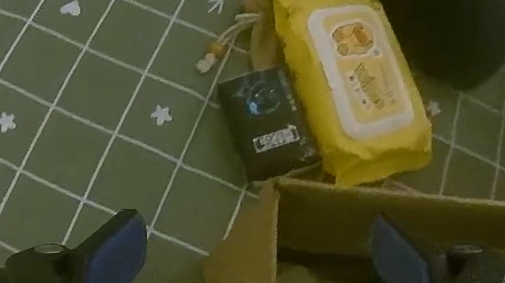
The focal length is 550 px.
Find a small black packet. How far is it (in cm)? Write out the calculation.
Location: (266, 125)
Opposite edges: (231, 137), (301, 111)
Size in the image = √((301 - 231)² + (137 - 111)²) = 75 px
True size ≈ 4.9 cm
Depth = focal length × true size / size in the image = 550 × 4.9 / 75 = 35.9 cm
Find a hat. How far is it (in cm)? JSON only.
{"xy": [457, 12], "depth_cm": 38.2}
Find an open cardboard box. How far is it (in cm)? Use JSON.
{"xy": [486, 217], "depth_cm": 22.8}
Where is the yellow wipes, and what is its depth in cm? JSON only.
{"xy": [354, 85], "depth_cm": 36.5}
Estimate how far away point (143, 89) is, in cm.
37.4
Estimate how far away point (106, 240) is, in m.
0.116
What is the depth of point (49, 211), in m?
0.325
